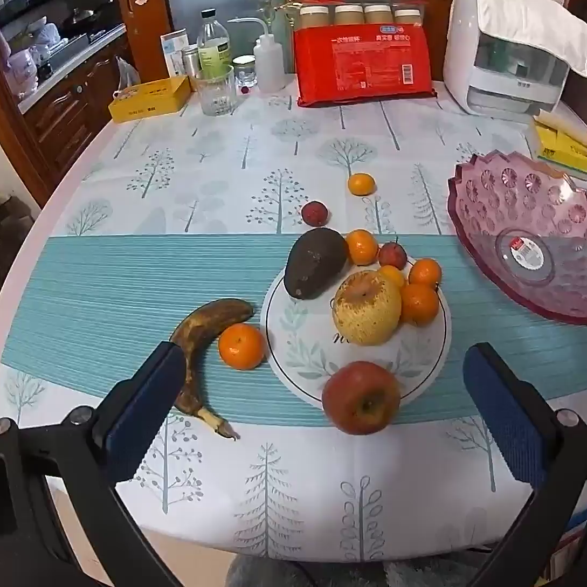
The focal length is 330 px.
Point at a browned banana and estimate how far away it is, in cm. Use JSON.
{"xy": [202, 345], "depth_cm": 31.0}
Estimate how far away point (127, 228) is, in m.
0.423
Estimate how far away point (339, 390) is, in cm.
24.8
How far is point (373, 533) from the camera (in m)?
0.210
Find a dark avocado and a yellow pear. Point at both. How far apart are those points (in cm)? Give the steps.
Dark avocado: pixel (315, 261), depth ≈ 33.1 cm
Yellow pear: pixel (366, 307), depth ≈ 28.1 cm
Offset in the image plane ≈ 5.9 cm
Depth offset = 33.1 − 28.1 = 5.0 cm
Straight-line distance = √(offset in the image plane² + depth offset²) = √(5.9² + 5.0²) = 7.7 cm
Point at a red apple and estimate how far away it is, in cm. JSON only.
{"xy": [361, 396], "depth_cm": 24.2}
